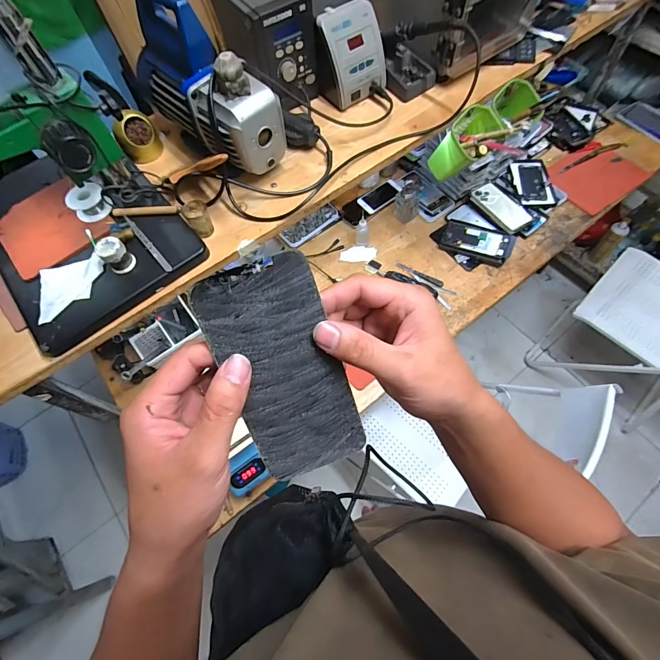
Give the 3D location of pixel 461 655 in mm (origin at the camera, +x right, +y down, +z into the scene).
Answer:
(79, 195, 219)

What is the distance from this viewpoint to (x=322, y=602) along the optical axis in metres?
0.31

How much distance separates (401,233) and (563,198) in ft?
1.52

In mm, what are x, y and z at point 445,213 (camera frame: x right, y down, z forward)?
(327, -330, 1035)

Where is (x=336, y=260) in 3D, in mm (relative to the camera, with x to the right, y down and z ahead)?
(19, -193, 1008)

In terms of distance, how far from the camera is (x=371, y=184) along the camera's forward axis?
1.08 m

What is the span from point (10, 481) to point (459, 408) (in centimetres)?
185.0

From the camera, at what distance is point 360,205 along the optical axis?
3.391 ft

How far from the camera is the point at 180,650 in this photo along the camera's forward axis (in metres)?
0.26

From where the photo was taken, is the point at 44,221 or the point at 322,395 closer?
the point at 322,395

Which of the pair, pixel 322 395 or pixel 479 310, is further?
pixel 479 310

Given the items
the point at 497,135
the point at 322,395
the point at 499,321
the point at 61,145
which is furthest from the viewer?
the point at 499,321

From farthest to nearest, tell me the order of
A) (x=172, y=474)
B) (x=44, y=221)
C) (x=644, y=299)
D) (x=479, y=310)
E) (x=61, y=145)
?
(x=644, y=299)
(x=479, y=310)
(x=44, y=221)
(x=61, y=145)
(x=172, y=474)

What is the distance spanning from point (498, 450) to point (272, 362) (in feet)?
0.61

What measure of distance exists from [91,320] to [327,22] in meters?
0.58

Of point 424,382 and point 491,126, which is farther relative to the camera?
point 491,126

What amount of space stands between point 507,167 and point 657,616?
110.0cm

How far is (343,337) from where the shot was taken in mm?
232

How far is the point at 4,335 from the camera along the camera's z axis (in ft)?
1.69

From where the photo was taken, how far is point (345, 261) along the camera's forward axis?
1006 millimetres

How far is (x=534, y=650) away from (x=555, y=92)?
4.498 ft

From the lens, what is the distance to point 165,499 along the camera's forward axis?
0.668 ft

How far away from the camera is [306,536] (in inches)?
14.47
